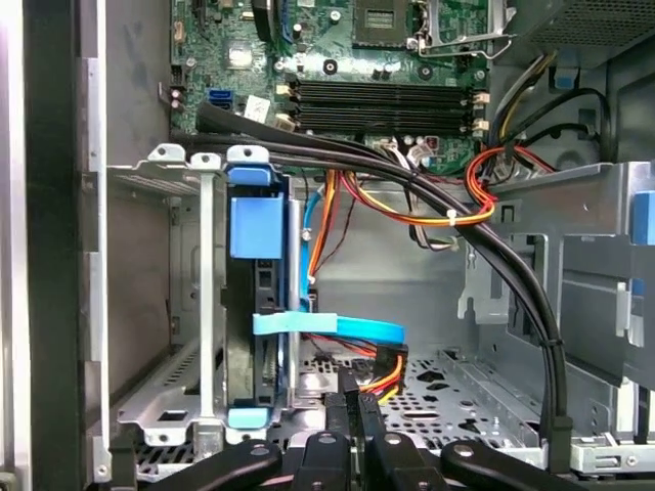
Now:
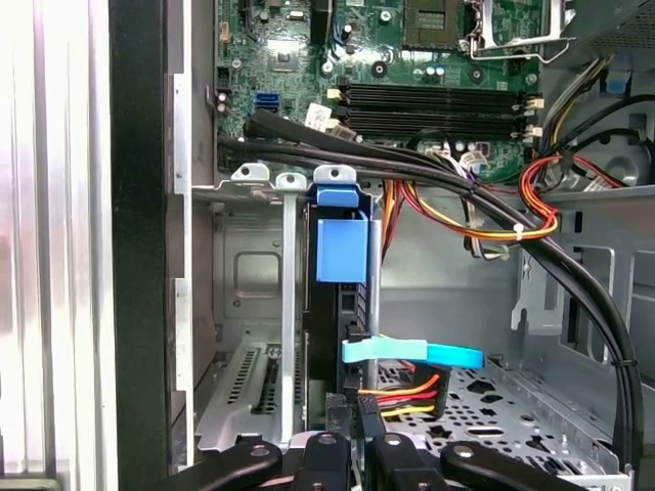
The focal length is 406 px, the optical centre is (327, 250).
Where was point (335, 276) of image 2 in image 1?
[249, 252]
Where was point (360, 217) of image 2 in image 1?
[277, 196]
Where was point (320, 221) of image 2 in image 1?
[234, 199]
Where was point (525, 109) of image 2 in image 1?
[473, 104]
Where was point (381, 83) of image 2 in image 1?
[331, 80]
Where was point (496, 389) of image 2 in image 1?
[446, 378]
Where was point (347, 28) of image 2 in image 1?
[296, 27]
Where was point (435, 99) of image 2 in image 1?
[384, 95]
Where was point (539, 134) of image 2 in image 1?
[486, 127]
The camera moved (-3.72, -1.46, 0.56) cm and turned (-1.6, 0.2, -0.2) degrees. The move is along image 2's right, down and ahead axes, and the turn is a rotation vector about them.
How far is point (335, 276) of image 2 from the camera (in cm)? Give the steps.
Same point in image 1: (249, 252)
Lens distortion: small
Corrected for the turn = (249, 252) rotated by (1.6, -0.2, 0.2) degrees = (248, 240)
Parallax in x = 248 - 335 = -87 px
Pixels from centre = 248 - 327 = -79 px
Depth = (focal length · move right - pixels from centre · move ahead) / parallax = (406 · (-3.72) - (-79) · 0.56) / (-87) = (-1510.32 - (-44.24)) / (-87) = -1466.08 / (-87) = 16.9 cm
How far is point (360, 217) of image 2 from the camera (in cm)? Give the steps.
Same point in image 1: (277, 196)
Lens distortion: small
Corrected for the turn = (277, 196) rotated by (1.6, -0.2, 0.2) degrees = (276, 184)
Parallax in x = 276 - 360 = -84 px
Pixels from centre = 276 - 327 = -51 px
Depth = (focal length · move right - pixels from centre · move ahead) / parallax = (406 · (-3.72) - (-51) · 0.56) / (-84) = (-1510.32 - (-28.56)) / (-84) = -1481.76 / (-84) = 17.6 cm
